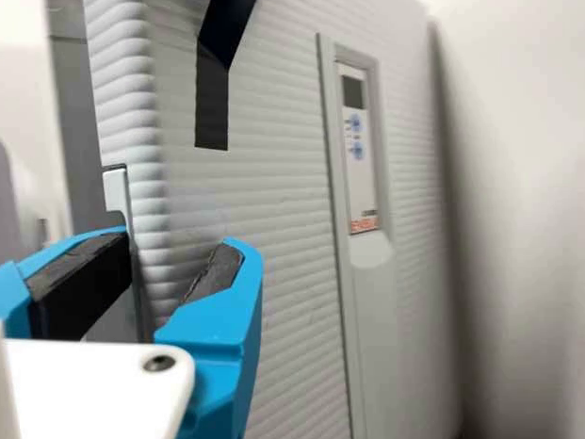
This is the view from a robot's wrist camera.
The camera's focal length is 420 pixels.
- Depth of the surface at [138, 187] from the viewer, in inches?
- Estimated at 4.8 in.
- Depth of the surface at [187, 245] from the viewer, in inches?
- Estimated at 5.0 in.
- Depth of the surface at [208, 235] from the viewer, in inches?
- Estimated at 5.3 in.
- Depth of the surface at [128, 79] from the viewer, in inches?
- Estimated at 4.8 in.
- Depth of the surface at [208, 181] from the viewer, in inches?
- Estimated at 5.3 in.
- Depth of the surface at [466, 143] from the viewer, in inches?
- Estimated at 12.6 in.
